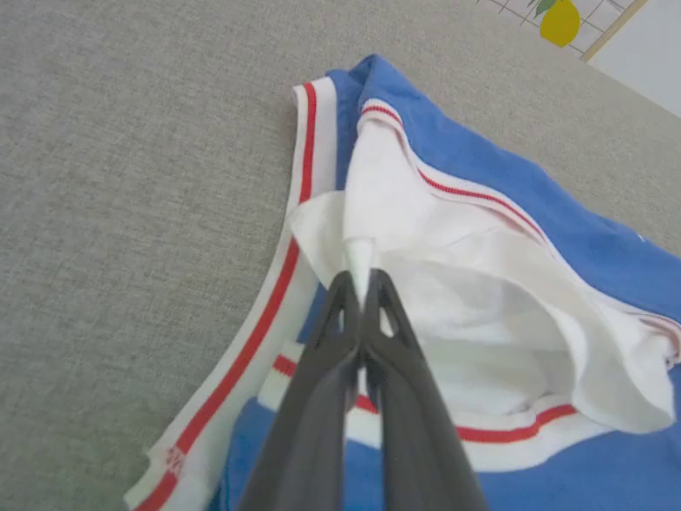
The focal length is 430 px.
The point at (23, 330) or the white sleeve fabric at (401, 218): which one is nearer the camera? Between the point at (23, 330) and the white sleeve fabric at (401, 218), the one that comes first in depth is the point at (23, 330).
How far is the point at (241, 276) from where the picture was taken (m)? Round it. The distance between the lens and the point at (241, 276) is 0.15 m.
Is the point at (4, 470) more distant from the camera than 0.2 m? No
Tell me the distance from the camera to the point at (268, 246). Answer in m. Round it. The point at (268, 246) sits 0.16 m from the camera.
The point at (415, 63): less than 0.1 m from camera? No
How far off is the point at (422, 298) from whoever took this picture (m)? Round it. The point at (422, 298) sits 0.14 m from the camera.
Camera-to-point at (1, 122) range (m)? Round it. The camera depth at the point at (1, 122) is 0.15 m.
